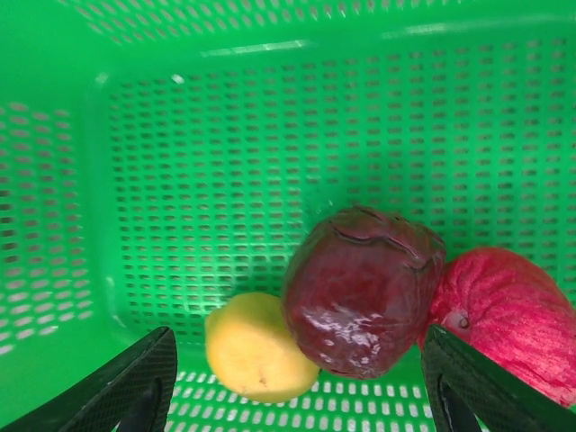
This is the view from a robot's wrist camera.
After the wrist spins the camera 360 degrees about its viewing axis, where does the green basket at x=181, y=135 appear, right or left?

left

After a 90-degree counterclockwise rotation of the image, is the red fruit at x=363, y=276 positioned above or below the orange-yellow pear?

above

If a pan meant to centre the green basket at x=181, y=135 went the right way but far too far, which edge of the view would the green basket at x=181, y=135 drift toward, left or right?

right

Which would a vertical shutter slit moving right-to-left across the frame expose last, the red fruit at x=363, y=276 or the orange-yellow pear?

the orange-yellow pear

